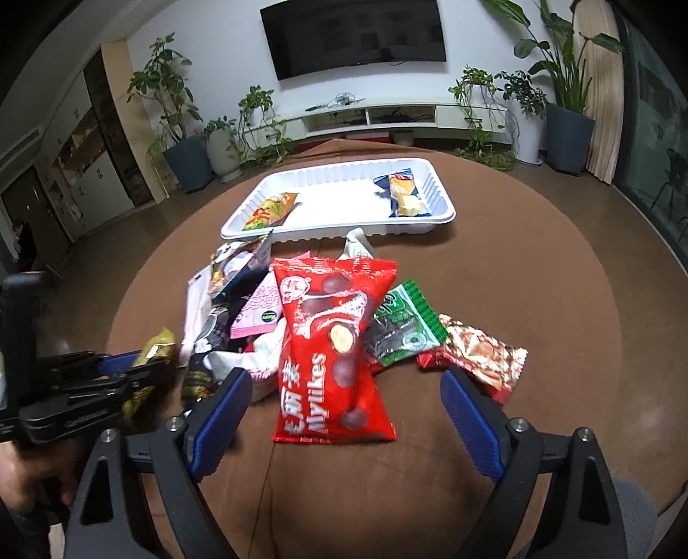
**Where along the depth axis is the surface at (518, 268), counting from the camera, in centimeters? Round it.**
22 cm

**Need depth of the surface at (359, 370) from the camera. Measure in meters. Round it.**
0.15 m

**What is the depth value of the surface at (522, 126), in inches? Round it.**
51 in

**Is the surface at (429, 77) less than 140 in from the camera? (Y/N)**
Y

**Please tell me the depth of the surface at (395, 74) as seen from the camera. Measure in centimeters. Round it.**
147 cm

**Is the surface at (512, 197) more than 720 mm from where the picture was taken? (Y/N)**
N

